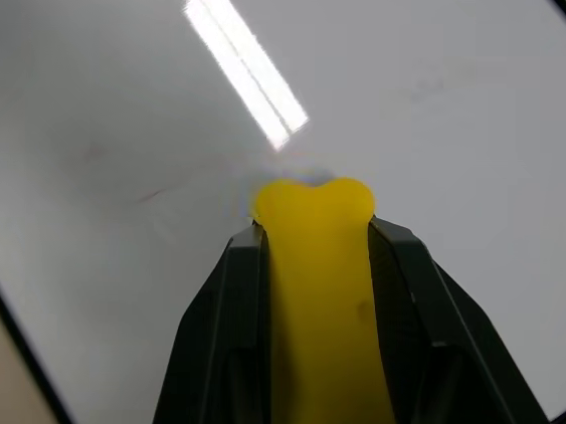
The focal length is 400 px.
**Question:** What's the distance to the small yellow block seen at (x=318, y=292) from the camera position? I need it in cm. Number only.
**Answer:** 9.0

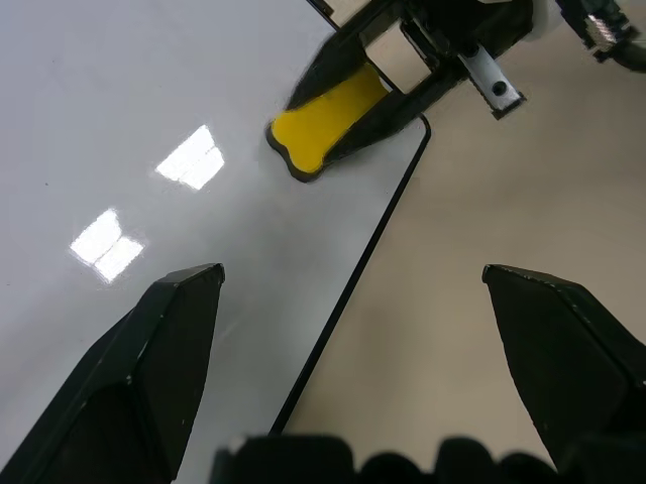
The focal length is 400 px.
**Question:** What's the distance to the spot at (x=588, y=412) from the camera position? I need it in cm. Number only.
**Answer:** 6.5

